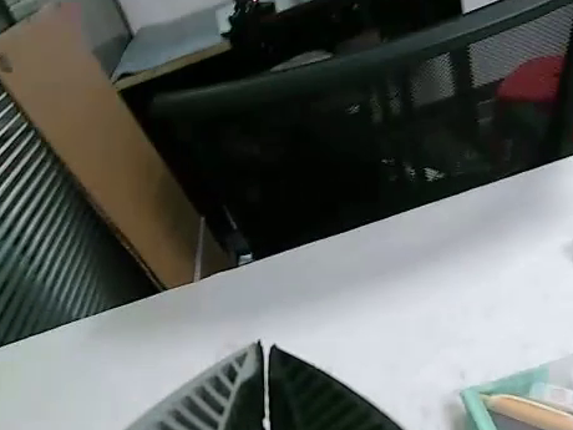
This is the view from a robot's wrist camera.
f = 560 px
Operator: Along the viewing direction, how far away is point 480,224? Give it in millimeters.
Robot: From where the picture was taken, point 480,224 is about 522 mm away.
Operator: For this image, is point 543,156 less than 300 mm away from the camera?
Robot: No
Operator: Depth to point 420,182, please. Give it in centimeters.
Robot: Along the camera's viewing axis, point 420,182 is 73.7 cm out.
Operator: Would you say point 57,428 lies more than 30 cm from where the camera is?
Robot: Yes
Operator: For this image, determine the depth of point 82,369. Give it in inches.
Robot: Point 82,369 is at a depth of 21.7 in.
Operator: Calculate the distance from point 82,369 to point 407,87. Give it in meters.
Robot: The 3D distance between point 82,369 and point 407,87 comes to 0.448 m.
